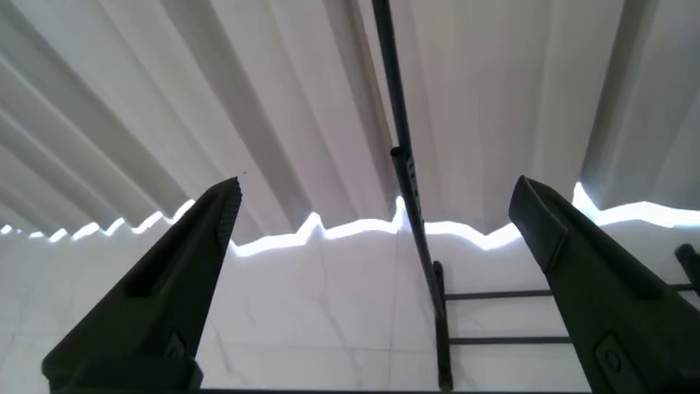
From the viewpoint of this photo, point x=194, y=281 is 15.9 centimeters away.
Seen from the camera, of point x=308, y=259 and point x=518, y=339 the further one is point x=308, y=259.
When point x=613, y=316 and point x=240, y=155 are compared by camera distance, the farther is point x=240, y=155.
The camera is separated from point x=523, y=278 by 108.2 centimeters.
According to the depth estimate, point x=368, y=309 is 114.2 centimeters from the camera.
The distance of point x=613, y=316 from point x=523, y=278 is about 106.1 centimeters.
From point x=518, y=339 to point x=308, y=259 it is 71.6 centimeters.
